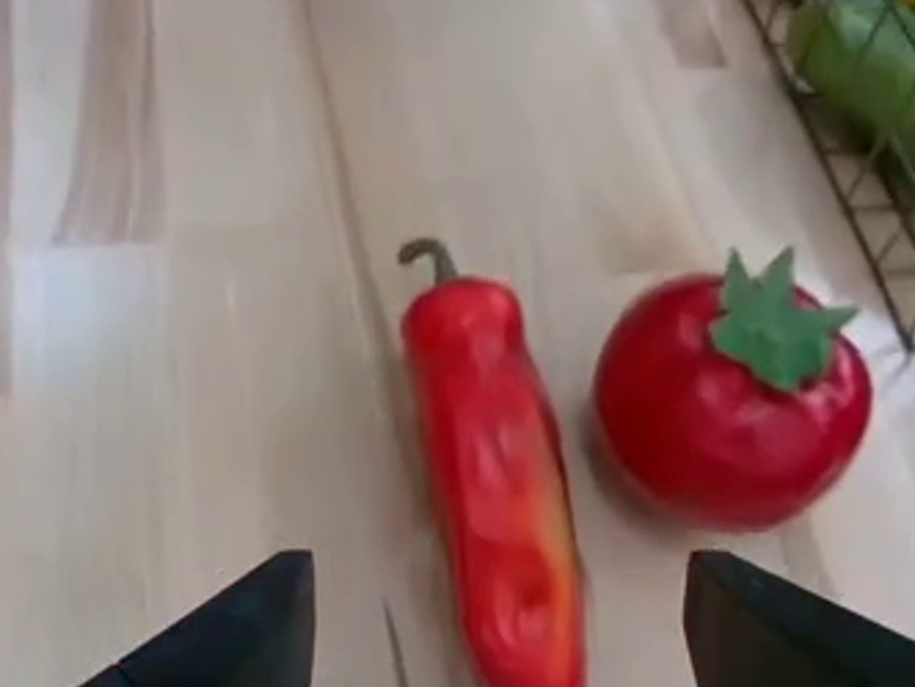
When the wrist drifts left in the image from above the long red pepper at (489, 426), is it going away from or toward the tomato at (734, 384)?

away from

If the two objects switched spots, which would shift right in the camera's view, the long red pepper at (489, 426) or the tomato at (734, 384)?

the long red pepper

